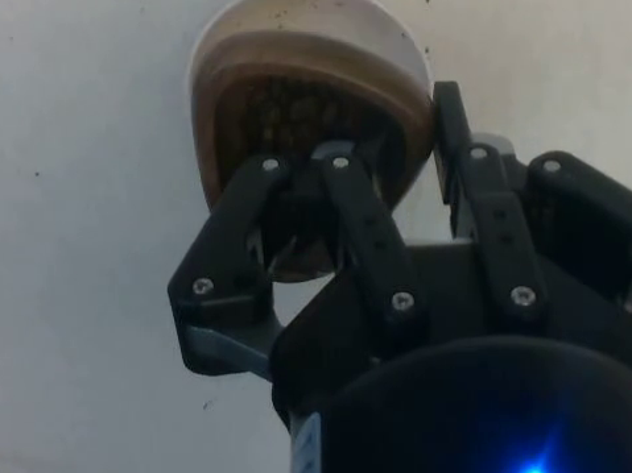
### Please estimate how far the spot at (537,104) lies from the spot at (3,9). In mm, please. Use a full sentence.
The spot at (3,9) lies at a distance from the spot at (537,104) of about 288 millimeters.

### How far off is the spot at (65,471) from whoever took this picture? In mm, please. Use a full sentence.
The spot at (65,471) is at a depth of 675 millimeters.

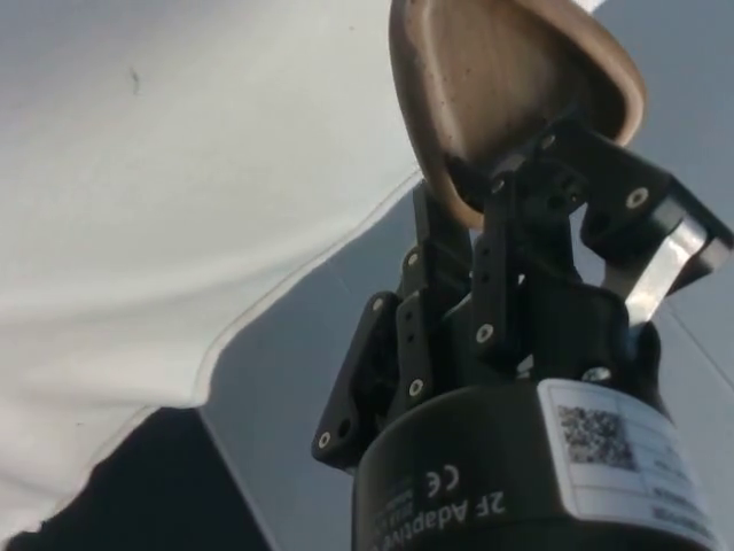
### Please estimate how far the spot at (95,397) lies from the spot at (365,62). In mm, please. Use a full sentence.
The spot at (365,62) lies at a distance from the spot at (95,397) of about 337 millimeters.

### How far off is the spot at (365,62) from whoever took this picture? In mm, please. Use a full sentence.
The spot at (365,62) is at a depth of 367 millimeters.

